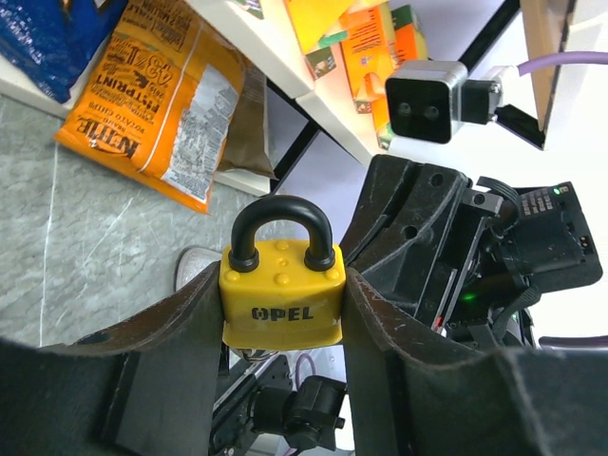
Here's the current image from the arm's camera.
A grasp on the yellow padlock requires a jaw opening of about 4.3 cm.
